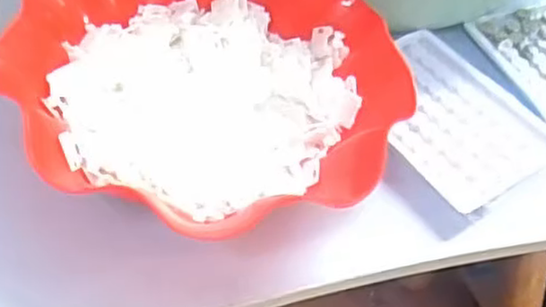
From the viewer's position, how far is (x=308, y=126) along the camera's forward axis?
422mm

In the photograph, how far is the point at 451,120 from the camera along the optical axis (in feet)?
1.50

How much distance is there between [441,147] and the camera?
0.44 meters

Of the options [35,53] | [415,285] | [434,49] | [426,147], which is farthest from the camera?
[415,285]

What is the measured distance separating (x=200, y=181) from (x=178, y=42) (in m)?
0.10

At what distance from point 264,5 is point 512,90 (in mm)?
176

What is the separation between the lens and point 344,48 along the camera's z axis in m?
0.44

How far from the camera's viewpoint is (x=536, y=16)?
0.54 m

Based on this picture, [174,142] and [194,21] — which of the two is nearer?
[174,142]

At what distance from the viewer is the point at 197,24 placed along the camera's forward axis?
448 millimetres

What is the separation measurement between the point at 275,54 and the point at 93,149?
0.14 meters

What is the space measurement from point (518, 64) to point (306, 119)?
0.17 metres

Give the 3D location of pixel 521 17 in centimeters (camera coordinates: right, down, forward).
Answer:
(18.4, -10.1, 54.0)

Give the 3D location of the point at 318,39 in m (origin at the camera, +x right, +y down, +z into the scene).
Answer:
(0.029, -0.073, 0.451)

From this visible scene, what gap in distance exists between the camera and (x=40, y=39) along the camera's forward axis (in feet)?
1.33

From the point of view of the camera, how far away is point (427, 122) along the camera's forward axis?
454 mm

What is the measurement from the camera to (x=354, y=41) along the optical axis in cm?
43.9

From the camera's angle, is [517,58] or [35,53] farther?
[517,58]

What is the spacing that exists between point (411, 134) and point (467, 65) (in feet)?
0.26

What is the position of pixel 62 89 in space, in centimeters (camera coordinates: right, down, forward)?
(-12.3, -3.7, 39.7)

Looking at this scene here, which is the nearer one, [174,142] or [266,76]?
[174,142]

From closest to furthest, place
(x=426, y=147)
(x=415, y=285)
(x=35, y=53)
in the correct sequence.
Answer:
(x=35, y=53)
(x=426, y=147)
(x=415, y=285)

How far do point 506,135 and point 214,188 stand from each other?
0.19 metres
